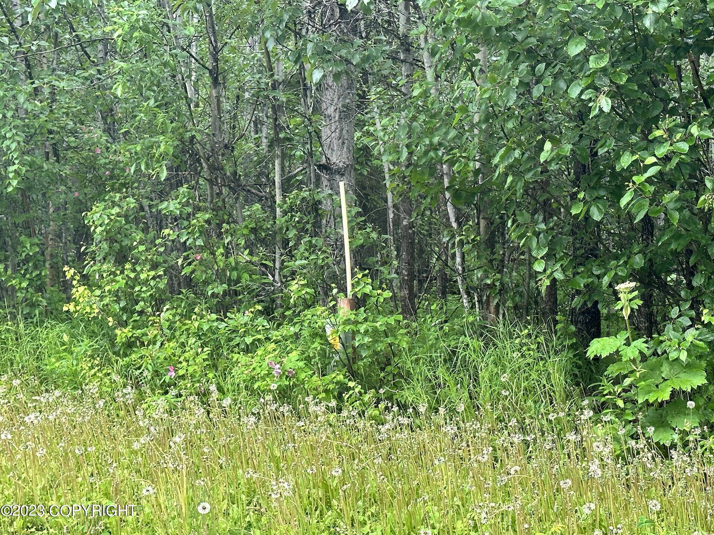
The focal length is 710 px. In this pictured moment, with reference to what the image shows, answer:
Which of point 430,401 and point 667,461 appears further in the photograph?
point 430,401

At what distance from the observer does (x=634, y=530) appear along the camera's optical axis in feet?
9.83

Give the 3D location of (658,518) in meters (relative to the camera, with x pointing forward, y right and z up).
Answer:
(3.14, 1.34, -1.12)

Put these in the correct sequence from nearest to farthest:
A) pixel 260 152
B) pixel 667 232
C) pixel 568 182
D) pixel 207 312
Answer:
pixel 667 232 < pixel 568 182 < pixel 207 312 < pixel 260 152

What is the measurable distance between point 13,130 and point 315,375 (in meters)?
4.14

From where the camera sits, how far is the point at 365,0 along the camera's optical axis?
15.3 feet

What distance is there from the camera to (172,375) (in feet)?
17.7

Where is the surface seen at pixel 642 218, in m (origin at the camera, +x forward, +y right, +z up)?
(5.03, 2.03, 0.35)

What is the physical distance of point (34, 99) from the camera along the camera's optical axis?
795 centimetres

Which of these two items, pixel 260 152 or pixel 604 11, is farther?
pixel 260 152

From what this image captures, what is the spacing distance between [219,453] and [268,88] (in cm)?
392

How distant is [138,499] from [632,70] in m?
3.85

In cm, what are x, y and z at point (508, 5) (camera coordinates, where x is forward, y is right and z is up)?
(414, 89, 153)

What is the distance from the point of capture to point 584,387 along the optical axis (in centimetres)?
516

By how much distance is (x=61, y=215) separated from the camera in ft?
27.2

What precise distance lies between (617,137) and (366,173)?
402cm

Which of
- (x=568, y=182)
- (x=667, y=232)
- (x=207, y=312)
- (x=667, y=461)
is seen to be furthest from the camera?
(x=207, y=312)

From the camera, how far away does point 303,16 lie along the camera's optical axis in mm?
6242

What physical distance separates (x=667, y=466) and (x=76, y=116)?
24.3 feet

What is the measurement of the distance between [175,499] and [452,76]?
15.2 feet

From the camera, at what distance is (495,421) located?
4.39 meters

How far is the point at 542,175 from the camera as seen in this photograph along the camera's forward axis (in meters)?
4.73

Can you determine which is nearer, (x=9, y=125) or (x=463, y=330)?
(x=463, y=330)
